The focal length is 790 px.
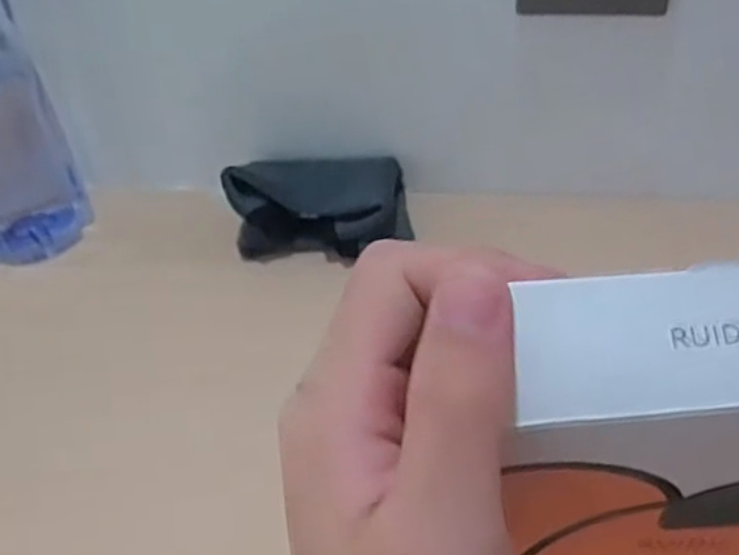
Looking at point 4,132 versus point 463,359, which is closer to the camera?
point 463,359

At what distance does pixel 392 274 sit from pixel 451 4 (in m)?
0.390

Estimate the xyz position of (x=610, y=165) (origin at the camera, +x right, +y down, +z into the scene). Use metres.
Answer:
(0.163, -0.076, 0.521)

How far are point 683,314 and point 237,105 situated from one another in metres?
0.434

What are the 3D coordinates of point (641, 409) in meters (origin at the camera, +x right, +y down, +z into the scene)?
(0.061, 0.030, 0.171)

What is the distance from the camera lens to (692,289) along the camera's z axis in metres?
0.177

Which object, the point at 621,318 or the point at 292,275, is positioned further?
the point at 292,275

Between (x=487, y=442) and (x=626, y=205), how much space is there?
39.9 cm

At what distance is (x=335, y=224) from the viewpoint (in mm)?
497

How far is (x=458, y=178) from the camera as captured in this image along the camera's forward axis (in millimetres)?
560

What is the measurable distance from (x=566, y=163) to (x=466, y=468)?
0.411 meters

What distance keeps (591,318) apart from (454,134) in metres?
0.394

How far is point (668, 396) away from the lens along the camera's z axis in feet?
0.560

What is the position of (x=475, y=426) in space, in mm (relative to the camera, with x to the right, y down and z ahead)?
(21, 30, 157)

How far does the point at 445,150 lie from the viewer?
1.831ft

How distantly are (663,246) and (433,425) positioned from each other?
1.313ft

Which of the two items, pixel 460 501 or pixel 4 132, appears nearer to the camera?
pixel 460 501

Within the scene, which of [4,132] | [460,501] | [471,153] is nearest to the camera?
[460,501]

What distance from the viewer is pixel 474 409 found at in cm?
15.8

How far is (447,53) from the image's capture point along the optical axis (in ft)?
1.773

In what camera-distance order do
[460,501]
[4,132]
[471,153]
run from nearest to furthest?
[460,501] → [4,132] → [471,153]

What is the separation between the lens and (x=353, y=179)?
0.503 m

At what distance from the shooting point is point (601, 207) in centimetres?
52.8
